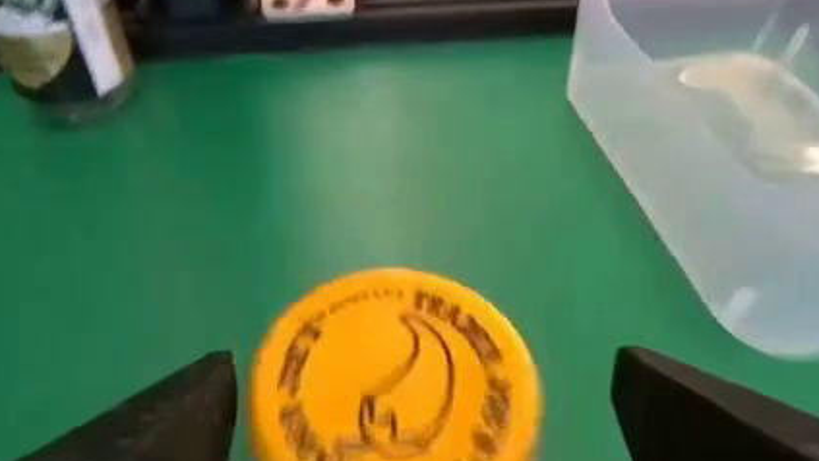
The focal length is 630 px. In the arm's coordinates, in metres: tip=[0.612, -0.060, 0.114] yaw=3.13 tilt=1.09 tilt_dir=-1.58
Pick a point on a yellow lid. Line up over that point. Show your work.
Yellow lid: pixel (395, 413)
Going straight down, the gripper lands at: (418, 380)
Offset right in the picture: about -0.005 m
Offset up in the picture: about -0.007 m
Picture right, in the arm's axes = (cos(yaw), sin(yaw)) = (cos(3.13), sin(3.13)) = (-1.000, 0.012)
Picture up, in the arm's axes = (-sin(yaw), cos(yaw)) = (-0.012, -1.000)
Move = offset right * picture right + offset up * picture up = -0.005 * (-1.000, 0.012) + (-0.007) * (-0.012, -1.000) = (0.005, 0.007) m
New position = tip + move = (0.612, -0.060) + (0.005, 0.007) = (0.617, -0.053) m
Length of the move = sqrt(0.005^2 + 0.007^2) = 0.009 m
Lined up before moving (within 0.02 m)? 0.009 < 0.02, so yes
